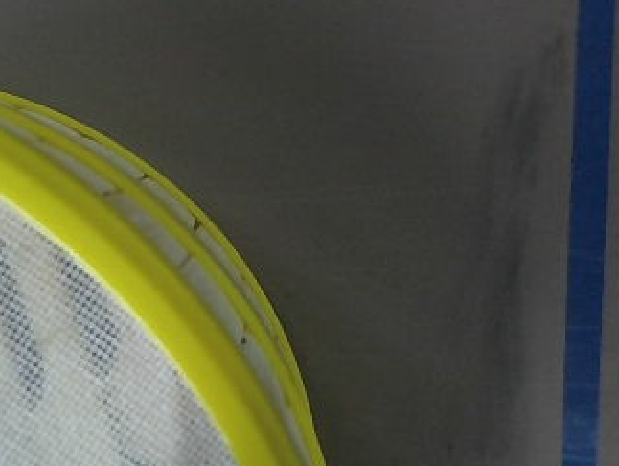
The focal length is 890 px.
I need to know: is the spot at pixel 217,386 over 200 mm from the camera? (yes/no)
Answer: No.
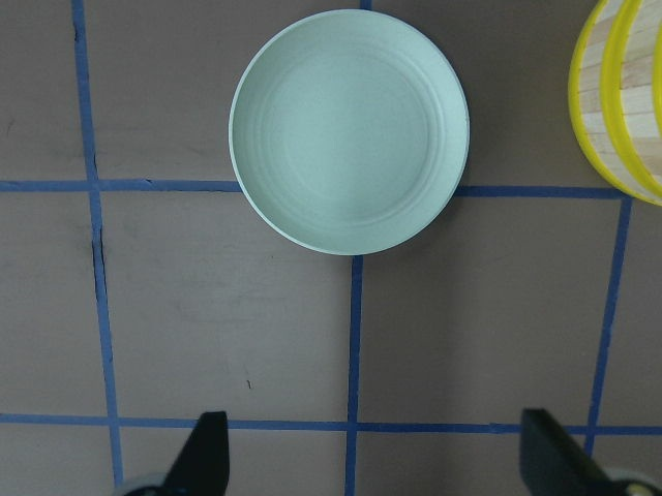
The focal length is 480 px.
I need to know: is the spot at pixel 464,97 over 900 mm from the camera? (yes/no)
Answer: No.
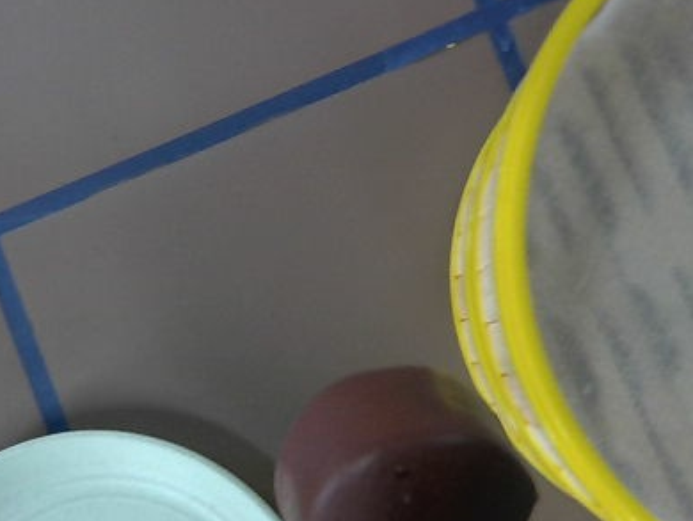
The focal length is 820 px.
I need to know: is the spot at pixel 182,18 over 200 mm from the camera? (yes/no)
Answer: Yes.
